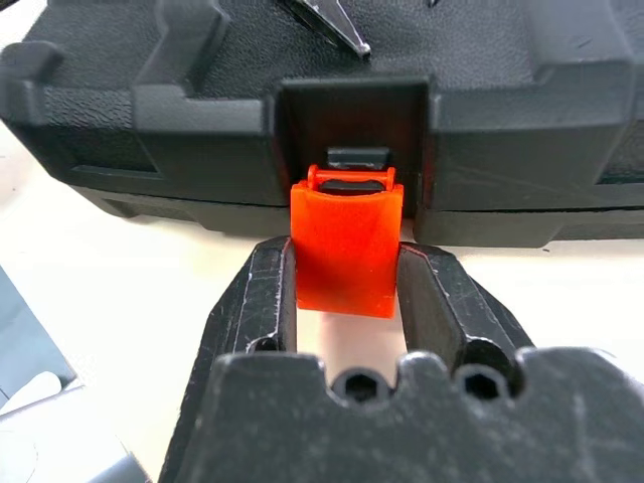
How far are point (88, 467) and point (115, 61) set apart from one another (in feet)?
0.888

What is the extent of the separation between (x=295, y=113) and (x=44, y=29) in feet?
0.332

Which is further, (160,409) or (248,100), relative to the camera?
(160,409)

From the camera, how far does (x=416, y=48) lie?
0.324 feet

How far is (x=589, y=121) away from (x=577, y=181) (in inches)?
0.65

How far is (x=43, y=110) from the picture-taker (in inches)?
4.69

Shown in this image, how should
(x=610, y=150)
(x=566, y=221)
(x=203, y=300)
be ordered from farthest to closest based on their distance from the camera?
(x=203, y=300), (x=566, y=221), (x=610, y=150)

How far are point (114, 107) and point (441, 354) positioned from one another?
105 millimetres

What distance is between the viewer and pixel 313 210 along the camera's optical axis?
0.333ft

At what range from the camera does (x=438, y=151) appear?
93 mm

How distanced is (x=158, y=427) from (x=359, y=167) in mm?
99

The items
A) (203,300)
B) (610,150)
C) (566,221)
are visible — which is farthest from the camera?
(203,300)

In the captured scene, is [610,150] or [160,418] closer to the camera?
[610,150]

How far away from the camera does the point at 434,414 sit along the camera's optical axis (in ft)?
0.154

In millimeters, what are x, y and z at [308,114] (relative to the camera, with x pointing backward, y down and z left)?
(-104, -32, 3)

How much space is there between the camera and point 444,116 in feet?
0.294

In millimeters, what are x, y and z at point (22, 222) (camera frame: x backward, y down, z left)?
(-180, -6, 134)

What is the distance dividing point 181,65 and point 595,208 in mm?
116

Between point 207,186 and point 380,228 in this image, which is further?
point 207,186

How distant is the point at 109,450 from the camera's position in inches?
11.14

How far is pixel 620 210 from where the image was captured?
104mm

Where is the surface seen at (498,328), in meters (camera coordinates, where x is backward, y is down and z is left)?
(-0.066, 0.015, -0.029)

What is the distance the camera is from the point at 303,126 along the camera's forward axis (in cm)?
10.7
